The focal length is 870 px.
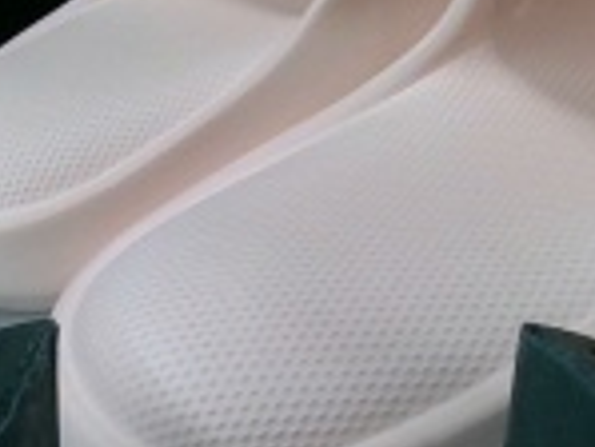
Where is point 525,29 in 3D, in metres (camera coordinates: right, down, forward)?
(0.047, -0.040, 0.196)

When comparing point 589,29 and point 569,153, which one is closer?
point 569,153

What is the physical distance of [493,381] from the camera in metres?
0.126

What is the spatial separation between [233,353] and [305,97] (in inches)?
3.44

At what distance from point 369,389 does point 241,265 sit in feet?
0.107

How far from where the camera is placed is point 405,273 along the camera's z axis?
0.140 meters

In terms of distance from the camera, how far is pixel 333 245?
0.484 feet

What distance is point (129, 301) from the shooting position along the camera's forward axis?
0.142 meters

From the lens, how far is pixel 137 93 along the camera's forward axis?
201mm

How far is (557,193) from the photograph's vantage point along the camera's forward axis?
156 millimetres

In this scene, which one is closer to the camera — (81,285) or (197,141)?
(81,285)

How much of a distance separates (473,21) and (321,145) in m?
0.042

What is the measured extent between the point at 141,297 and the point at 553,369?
7.4 cm

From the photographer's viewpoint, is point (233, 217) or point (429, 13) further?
point (429, 13)

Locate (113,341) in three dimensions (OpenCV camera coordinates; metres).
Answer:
(-0.030, 0.019, 0.137)

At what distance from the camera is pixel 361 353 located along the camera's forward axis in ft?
0.421

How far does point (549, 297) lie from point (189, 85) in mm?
102

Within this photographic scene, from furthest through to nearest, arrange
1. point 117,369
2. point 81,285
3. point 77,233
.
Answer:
point 77,233, point 81,285, point 117,369

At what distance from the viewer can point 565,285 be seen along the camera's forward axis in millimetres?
137

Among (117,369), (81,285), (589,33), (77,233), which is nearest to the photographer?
(117,369)

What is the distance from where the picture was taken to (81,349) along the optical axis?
14.0 cm

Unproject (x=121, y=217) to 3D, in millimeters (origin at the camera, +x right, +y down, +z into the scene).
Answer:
(-37, -1, 181)
